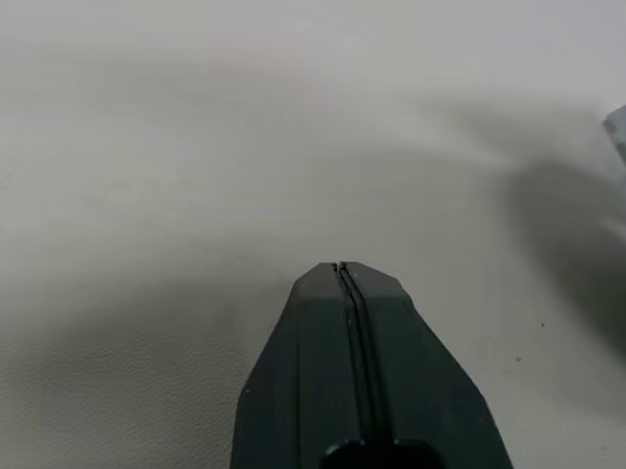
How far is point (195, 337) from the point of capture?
102 millimetres

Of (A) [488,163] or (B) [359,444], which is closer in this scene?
(B) [359,444]

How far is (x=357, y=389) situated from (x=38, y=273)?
0.236 feet

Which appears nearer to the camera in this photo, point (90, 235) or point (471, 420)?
point (471, 420)

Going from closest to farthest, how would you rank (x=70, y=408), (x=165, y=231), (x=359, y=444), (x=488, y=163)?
(x=359, y=444) < (x=70, y=408) < (x=165, y=231) < (x=488, y=163)

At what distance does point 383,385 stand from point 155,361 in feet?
0.164

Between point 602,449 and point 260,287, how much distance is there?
3.14 inches

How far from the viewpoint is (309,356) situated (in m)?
0.067

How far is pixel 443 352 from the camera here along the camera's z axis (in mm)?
69

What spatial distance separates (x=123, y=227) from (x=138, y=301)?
0.020m

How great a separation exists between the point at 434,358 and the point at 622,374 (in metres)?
0.085

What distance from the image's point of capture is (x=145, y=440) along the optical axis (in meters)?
0.086

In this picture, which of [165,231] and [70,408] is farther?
[165,231]

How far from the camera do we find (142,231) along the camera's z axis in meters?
0.116

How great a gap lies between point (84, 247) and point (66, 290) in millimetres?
11

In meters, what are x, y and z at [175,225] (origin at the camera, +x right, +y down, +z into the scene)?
(-0.032, -0.002, 0.120)

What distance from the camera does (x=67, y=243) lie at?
10.8 centimetres

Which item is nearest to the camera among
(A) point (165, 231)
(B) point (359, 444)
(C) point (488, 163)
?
(B) point (359, 444)

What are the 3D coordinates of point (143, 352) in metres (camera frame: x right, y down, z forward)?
(-0.032, 0.022, 0.097)

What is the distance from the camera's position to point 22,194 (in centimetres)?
11.4

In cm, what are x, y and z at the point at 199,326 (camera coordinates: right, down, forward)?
(-2.2, 1.8, 10.3)

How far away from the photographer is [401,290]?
0.079 m

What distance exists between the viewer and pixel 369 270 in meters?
0.089
